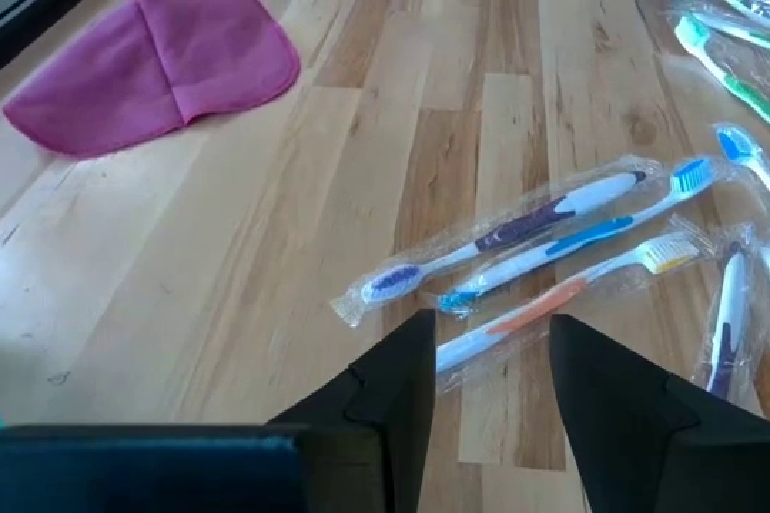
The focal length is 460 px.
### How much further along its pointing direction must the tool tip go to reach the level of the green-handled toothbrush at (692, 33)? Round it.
32 cm

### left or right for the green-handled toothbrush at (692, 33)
right

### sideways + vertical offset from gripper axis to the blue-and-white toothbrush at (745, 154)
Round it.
right: 17 cm, up: 2 cm

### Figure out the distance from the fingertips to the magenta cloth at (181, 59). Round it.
36 cm

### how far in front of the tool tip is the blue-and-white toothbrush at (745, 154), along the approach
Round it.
19 cm

